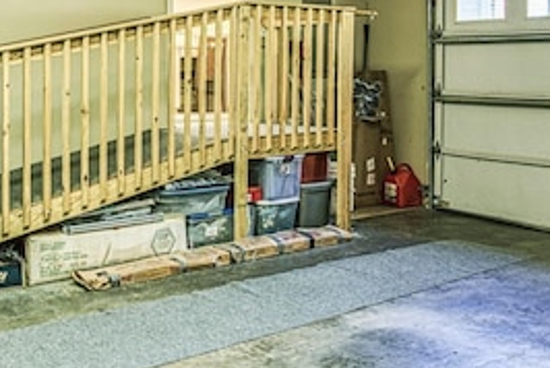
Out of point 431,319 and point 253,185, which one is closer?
point 431,319

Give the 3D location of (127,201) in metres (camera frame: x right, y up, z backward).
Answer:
(-1.09, -0.12, -5.00)

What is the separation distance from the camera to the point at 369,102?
7348 mm

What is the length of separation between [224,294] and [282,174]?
5.25 ft

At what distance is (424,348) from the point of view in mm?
3606

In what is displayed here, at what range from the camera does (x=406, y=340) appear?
3.71 meters

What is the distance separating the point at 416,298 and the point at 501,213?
282cm

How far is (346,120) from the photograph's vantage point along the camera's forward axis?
5.98 m

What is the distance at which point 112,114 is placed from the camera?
569 cm

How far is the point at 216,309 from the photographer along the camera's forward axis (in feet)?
13.4

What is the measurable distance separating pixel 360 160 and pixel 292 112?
74.5 inches

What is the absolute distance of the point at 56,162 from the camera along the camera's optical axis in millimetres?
5267

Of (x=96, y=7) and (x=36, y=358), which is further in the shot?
(x=96, y=7)

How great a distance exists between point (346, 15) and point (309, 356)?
3315 millimetres

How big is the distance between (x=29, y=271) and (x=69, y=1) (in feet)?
7.56

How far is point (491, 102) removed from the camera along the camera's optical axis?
6.80 meters

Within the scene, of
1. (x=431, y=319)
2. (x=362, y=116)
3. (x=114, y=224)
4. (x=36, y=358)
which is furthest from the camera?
(x=362, y=116)

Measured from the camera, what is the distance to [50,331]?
3646mm

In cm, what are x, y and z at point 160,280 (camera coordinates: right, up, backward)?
(-79, -64, -468)

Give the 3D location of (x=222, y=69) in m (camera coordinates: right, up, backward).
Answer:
(-0.43, 0.92, -5.40)

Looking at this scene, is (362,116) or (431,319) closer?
(431,319)

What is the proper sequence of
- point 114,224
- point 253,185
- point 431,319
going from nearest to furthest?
point 431,319, point 114,224, point 253,185

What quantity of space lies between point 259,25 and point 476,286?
2.50m
